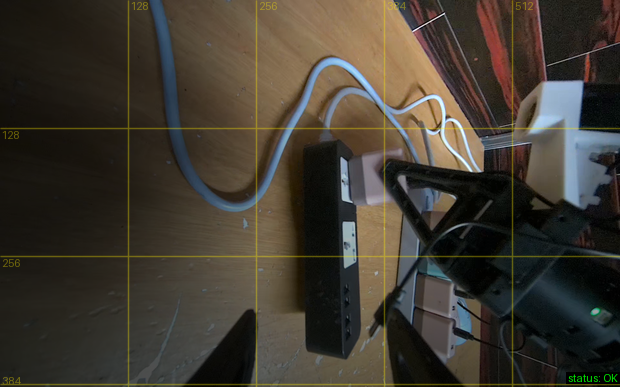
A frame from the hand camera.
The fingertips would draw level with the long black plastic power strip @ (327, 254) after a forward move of 7.0 centimetres.
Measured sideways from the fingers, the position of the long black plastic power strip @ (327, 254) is 0.8 centimetres to the right.
